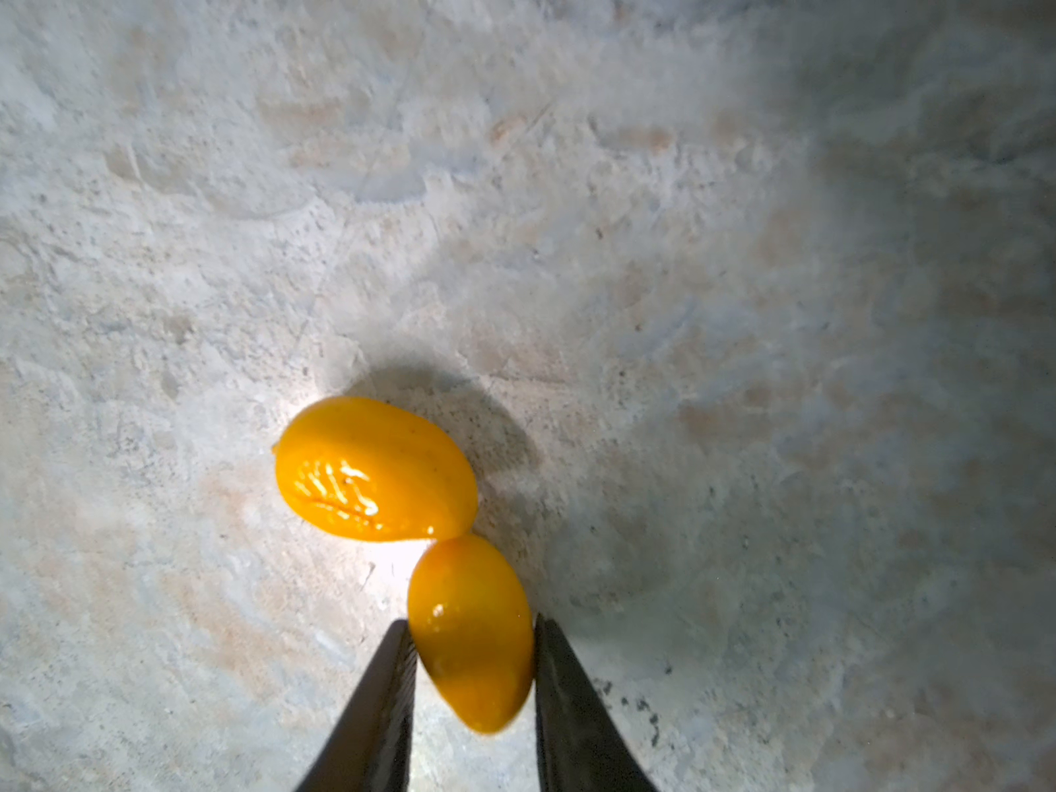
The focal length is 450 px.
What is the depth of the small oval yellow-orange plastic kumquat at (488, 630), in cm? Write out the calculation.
Real span ≈ 2.2 cm
Edges: (418, 651), (531, 618)
Span in pixels = √((531 - 418)² + (651 - 618)²) = 118 px
Distance from the camera = focal length × real span / span in pixels = 450 × 2.2 / 118 = 8.4 cm
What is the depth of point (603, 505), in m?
0.093
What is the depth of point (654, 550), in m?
0.093
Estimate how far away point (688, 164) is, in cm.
7.9
